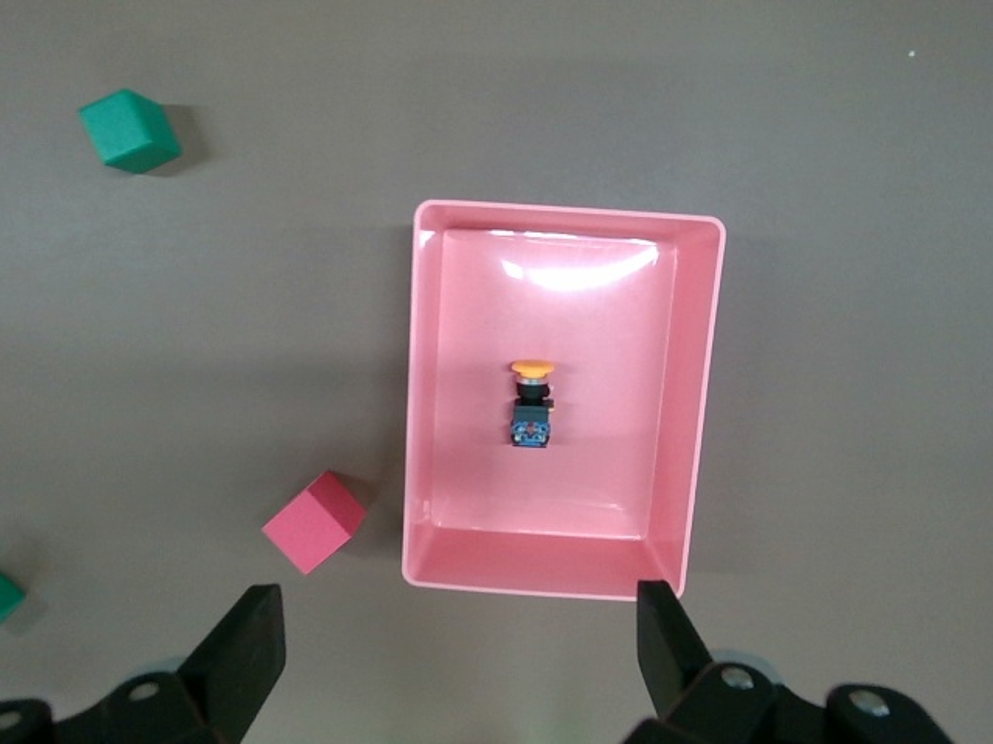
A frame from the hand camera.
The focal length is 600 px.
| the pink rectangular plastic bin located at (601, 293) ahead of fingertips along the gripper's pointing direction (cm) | 41 |
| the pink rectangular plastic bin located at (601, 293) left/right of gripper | right |
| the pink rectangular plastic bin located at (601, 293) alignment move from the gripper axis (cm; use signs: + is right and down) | 11, -9 |
